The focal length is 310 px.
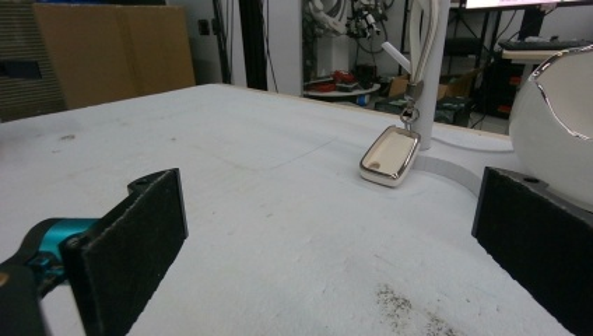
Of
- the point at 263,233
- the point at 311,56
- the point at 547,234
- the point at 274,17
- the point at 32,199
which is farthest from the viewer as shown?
the point at 311,56

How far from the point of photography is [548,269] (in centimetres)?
7.0

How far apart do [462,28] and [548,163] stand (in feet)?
10.305

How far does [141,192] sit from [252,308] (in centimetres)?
11.0

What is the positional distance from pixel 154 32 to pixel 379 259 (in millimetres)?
2030

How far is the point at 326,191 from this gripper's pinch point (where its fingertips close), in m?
0.149

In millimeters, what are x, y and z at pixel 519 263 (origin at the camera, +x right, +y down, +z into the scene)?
(57, 25, 77)

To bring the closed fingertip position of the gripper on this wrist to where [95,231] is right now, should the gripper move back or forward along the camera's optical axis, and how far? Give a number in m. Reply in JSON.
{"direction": "back", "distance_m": 0.056}

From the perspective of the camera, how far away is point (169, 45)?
1.872m

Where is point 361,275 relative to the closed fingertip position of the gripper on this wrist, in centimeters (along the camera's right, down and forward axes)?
(2.9, 5.5, 6.2)

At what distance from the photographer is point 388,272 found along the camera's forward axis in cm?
17.5

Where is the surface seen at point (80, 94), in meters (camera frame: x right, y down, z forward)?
(-1.202, -0.407, 1.679)

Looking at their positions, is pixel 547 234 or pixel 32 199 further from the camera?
pixel 32 199

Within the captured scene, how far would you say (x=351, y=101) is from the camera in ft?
9.535

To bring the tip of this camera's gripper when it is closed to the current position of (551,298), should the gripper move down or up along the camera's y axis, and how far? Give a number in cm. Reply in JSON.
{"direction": "down", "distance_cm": 2.3}

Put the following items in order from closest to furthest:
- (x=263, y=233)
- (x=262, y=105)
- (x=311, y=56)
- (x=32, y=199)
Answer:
1. (x=263, y=233)
2. (x=32, y=199)
3. (x=262, y=105)
4. (x=311, y=56)

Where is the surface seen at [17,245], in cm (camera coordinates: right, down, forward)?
(-19.3, 5.4, 20.9)

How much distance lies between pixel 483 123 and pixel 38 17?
110.32 inches

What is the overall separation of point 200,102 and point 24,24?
2.417 metres

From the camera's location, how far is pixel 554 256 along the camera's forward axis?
68 millimetres

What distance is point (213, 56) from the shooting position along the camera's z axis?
226.0 cm

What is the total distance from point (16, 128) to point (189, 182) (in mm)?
389

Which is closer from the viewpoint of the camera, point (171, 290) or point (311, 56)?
point (171, 290)

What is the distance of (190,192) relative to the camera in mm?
267

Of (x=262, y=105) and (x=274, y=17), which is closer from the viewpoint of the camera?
(x=262, y=105)

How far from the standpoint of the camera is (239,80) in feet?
5.634

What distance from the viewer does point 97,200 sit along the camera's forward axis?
0.853 feet
